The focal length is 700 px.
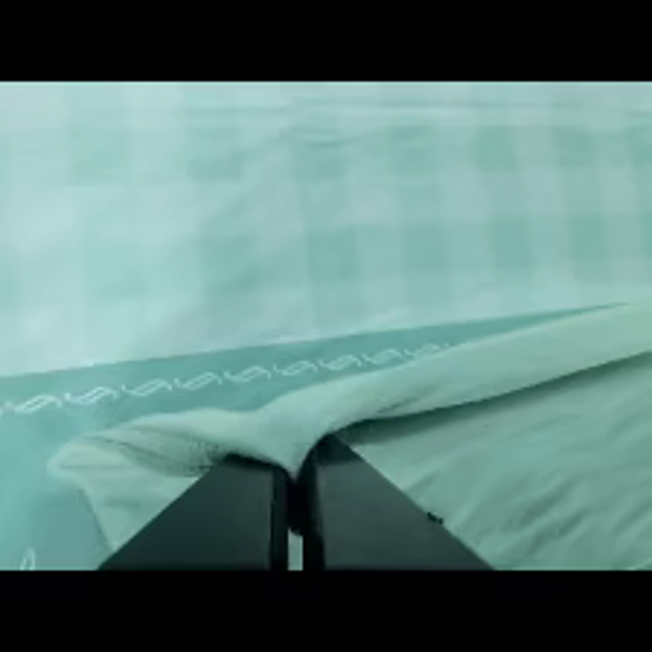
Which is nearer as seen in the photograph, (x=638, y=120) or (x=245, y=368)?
(x=245, y=368)

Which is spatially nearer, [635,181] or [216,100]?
[216,100]

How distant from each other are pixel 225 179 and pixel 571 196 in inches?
11.58

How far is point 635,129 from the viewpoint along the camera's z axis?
61.5 cm

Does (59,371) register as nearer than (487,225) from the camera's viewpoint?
Yes

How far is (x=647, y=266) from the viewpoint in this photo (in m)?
0.602

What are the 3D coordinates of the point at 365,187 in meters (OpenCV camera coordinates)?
(0.046, -0.113, 0.529)

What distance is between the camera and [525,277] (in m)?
0.563

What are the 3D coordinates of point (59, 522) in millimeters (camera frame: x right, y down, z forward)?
(-152, 115, 435)

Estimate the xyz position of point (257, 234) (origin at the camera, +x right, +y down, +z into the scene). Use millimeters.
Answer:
(-33, -73, 499)

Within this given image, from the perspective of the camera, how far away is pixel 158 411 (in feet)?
1.518

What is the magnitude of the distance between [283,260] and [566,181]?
26.0cm

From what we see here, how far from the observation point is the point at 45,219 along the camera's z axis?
18.00 inches

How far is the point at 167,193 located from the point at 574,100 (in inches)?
14.23

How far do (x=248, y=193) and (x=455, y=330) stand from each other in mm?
188

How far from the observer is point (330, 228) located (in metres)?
0.516

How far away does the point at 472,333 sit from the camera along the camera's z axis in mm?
543

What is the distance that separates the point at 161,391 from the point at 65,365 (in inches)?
2.50

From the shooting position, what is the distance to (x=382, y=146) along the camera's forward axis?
538mm

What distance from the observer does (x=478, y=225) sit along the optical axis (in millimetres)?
555

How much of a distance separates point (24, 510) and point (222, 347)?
16.2 centimetres
